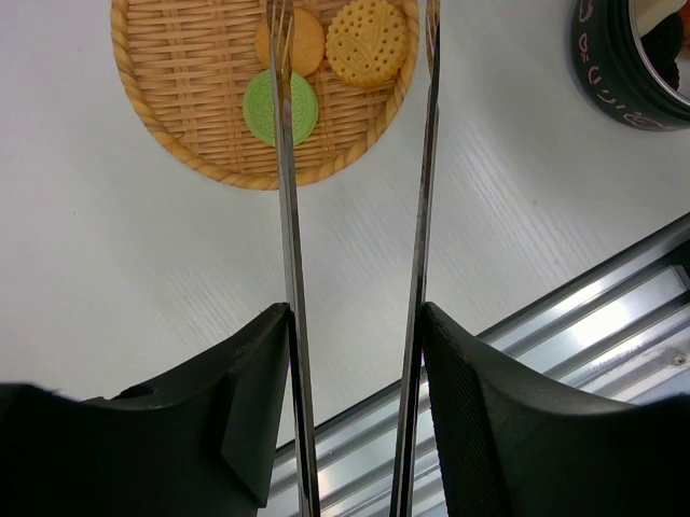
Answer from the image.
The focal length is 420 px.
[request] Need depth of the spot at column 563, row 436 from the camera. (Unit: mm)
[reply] 46 mm
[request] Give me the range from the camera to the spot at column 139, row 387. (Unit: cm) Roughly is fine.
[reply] 8 cm
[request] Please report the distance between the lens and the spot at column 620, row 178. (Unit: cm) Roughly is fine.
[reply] 27 cm
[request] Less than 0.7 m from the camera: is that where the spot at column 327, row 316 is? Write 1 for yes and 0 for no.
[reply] 1
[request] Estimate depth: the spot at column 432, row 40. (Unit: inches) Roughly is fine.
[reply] 10 in
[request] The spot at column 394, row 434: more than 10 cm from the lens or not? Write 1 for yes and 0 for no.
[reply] 1
